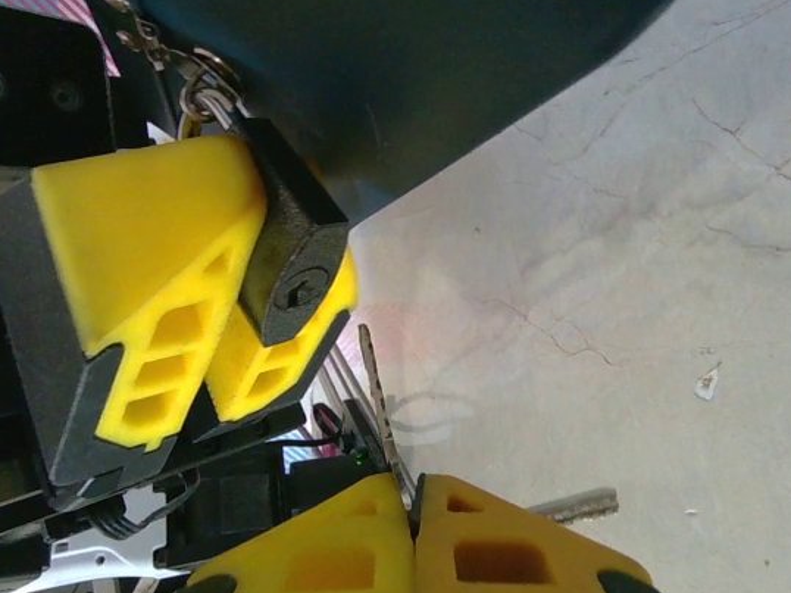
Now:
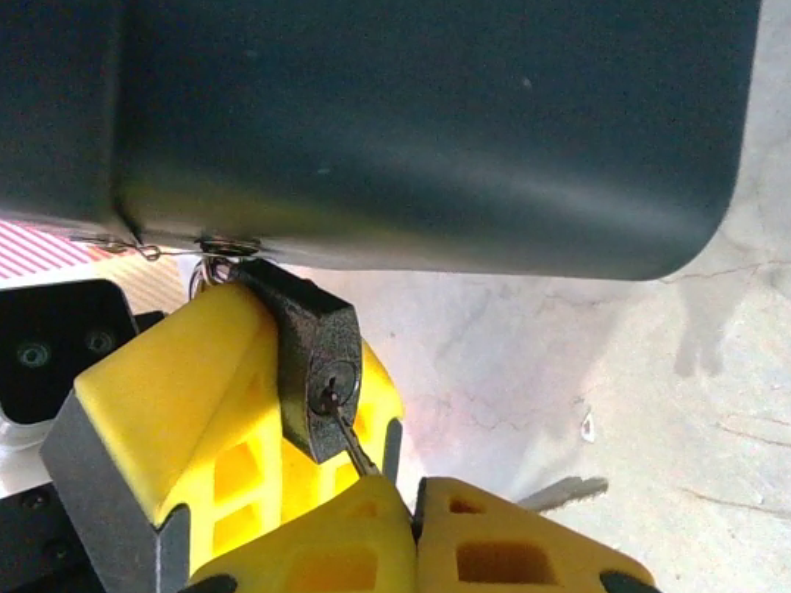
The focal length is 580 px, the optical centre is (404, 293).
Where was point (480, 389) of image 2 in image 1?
[573, 310]
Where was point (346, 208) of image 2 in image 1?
moved
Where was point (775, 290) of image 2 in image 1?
out of view
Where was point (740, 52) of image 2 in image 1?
out of view
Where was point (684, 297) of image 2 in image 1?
out of view
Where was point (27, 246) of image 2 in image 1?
hidden
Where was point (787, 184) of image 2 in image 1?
out of view
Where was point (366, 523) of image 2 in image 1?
on the gripper
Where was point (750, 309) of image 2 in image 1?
out of view
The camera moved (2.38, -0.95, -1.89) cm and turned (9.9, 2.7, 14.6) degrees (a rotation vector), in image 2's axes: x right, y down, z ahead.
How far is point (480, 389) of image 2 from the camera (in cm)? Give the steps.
In image 1: (573, 310)
Lens distortion: small
Corrected for the turn = (573, 310) rotated by (-9.9, -2.7, -14.6) degrees = (558, 370)
Disparity in x = 558 - 480 = 78 px
Pixels from centre = 558 - 404 = 154 px
Depth = (focal length × move right - pixels from centre × move ahead) / disparity = (580 × 2.38 - 154 × (-1.89)) / 78 = (1380.4 - (-291.06)) / 78 = 1671.46 / 78 = 21.4 cm
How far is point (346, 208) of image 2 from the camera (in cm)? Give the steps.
In image 1: it moved, so can't triangulate
Depth ≈ 7.8 cm
